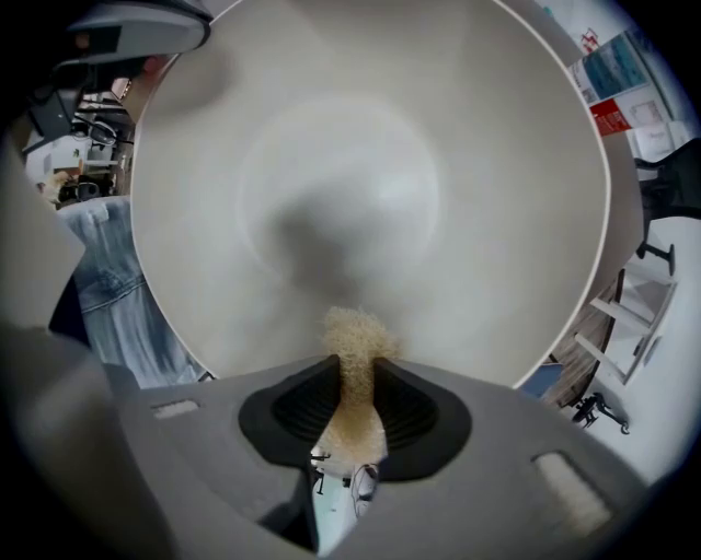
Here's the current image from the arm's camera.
Input: Tell me how far into the scene the spot at pixel (475,199) sits, measured from the camera. Give it in cm.
Output: 9.5 cm
Input: Report the depth value at the spot at pixel (297,292). Give it in cm.
Output: 14.6 cm
Input: Which is farther from the spot the photo was taken from, the spot at pixel (210,329) or the spot at pixel (437,230)?
Output: the spot at pixel (210,329)
Input: Give me the depth of the spot at pixel (450,143). Give it in cm.
Output: 9.1 cm
Input: Find the depth of the spot at pixel (259,164). Give it in cm.
Output: 12.7 cm
Input: If I'm looking through this camera, how far away is the spot at pixel (248,141)? Give it in cm.
Output: 11.6 cm
Input: From the spot at pixel (437,230), how far is the spot at pixel (297,292)? Give it in cm.
Output: 13.0 cm
